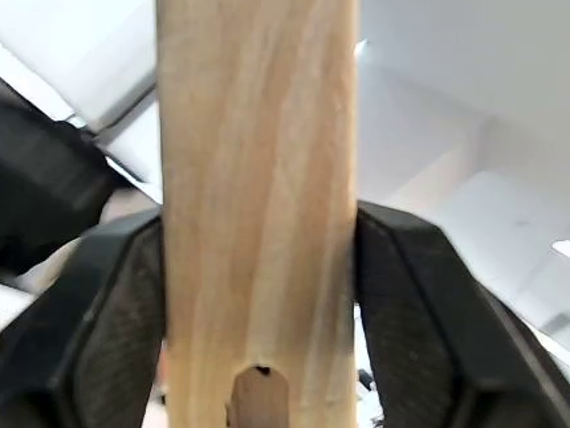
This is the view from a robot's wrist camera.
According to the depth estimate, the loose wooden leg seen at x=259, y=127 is 7.9 cm from the camera.
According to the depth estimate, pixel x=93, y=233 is 7.6 cm from the camera.
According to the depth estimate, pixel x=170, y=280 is 8.1 cm from the camera.
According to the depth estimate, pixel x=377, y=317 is 7.8 cm from the camera.
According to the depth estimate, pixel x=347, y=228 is 8.2 cm from the camera.
